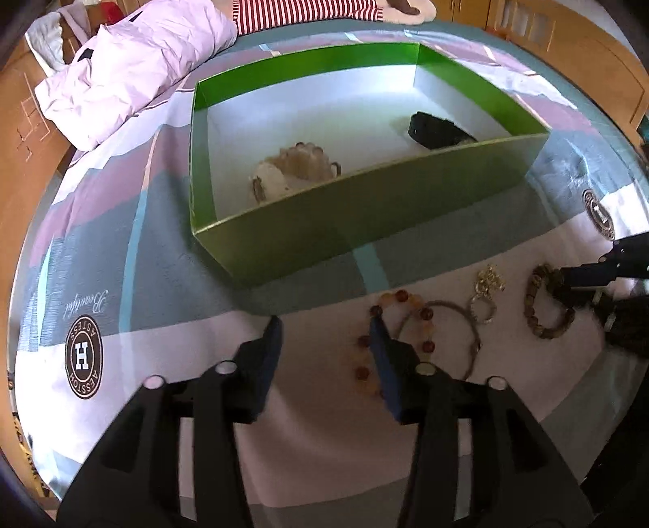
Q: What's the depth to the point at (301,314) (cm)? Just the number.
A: 14.8
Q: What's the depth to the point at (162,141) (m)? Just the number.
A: 0.232
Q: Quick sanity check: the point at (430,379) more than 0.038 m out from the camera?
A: Yes
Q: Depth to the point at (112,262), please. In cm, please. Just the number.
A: 17.5
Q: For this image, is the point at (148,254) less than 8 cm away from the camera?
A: No
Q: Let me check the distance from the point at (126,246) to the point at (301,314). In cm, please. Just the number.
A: 18.1
